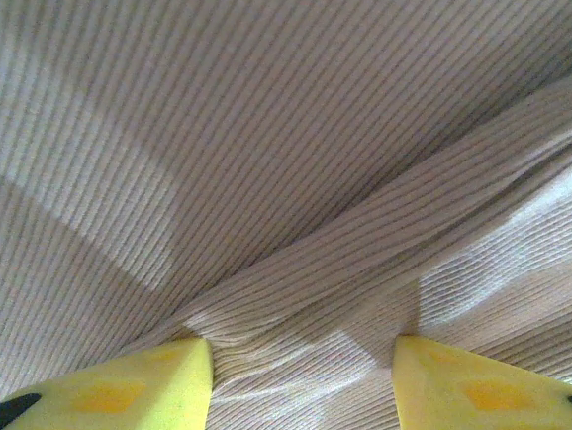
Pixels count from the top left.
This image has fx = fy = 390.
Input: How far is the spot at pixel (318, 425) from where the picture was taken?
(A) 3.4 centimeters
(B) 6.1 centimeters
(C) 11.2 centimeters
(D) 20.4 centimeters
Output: C
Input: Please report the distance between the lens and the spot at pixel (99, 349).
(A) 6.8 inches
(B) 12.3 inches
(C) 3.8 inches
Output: C
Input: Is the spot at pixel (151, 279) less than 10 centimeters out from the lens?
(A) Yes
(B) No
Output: A
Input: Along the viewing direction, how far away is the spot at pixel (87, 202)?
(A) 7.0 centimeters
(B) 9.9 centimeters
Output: A
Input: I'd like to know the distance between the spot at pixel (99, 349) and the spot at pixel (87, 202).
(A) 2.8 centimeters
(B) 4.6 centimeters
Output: B
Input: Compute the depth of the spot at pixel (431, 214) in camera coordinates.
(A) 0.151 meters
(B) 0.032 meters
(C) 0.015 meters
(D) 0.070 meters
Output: D
